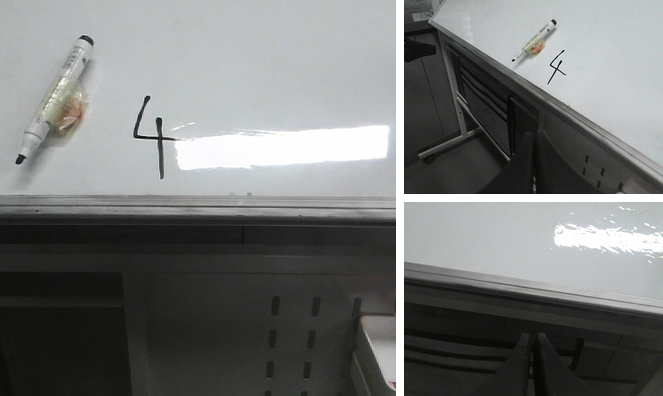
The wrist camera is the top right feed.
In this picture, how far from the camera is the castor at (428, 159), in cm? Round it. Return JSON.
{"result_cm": 126}
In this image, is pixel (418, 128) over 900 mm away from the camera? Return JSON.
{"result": true}
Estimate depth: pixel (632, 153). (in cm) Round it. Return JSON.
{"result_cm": 28}
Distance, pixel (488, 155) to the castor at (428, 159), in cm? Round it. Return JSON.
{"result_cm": 37}
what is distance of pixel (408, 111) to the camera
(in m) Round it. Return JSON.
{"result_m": 1.07}
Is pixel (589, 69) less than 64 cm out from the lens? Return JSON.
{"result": true}
